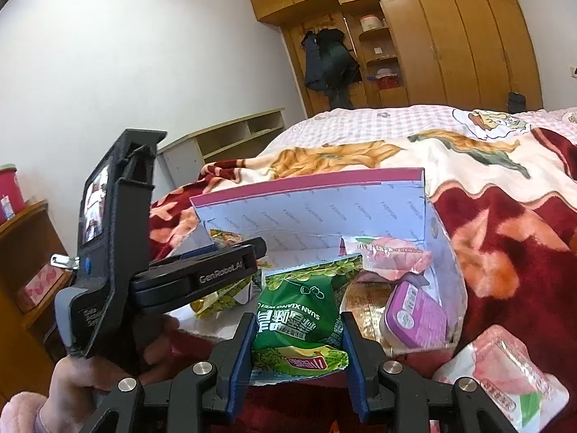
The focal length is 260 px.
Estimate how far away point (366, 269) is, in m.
0.175
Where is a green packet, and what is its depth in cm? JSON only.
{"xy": [297, 342], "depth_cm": 9.8}
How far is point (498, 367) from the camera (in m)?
0.095
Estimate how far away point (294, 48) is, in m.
2.697
